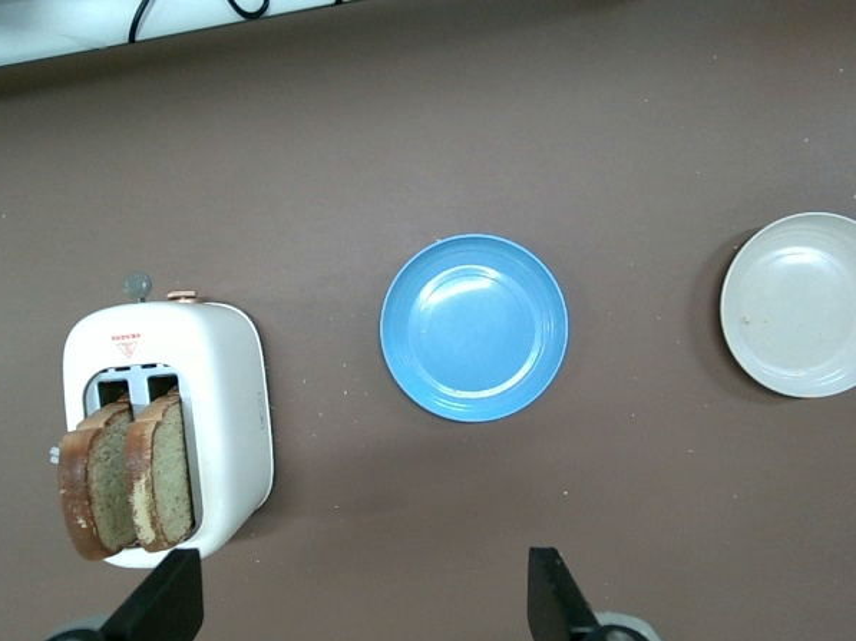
How far sideways must you move the gripper to be aligned with the bread slice at x=89, y=472? Answer in centimeters. Roughly is fine. Write numbers in words.
Answer: twenty-one centimetres to the left
How far must the end effector move forward until its tips are level with the bread slice at x=89, y=472? Answer in centimeters. Roughly is fine. Write numbers in words.
Answer: twenty-two centimetres
